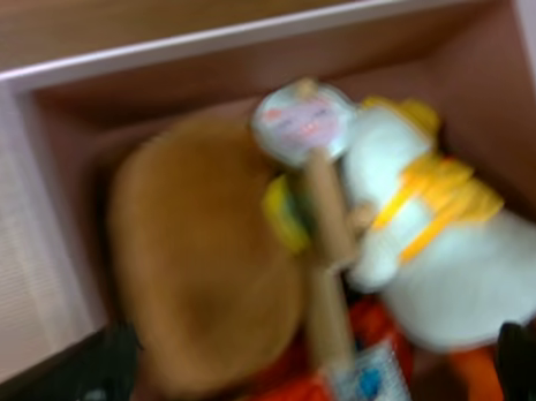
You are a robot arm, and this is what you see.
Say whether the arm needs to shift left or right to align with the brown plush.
left
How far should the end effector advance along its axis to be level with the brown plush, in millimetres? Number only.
41
